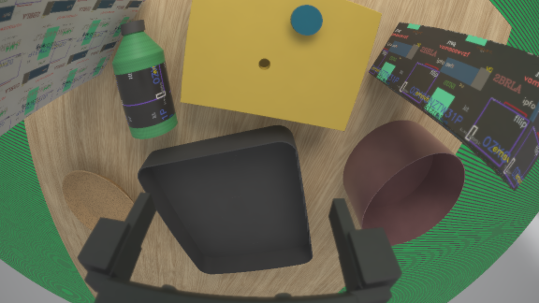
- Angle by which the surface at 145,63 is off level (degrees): 41
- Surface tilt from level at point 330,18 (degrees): 0
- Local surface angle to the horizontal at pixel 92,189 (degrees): 0
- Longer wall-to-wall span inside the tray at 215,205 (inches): 11
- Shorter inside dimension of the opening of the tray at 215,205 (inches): 9
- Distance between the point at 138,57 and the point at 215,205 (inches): 11
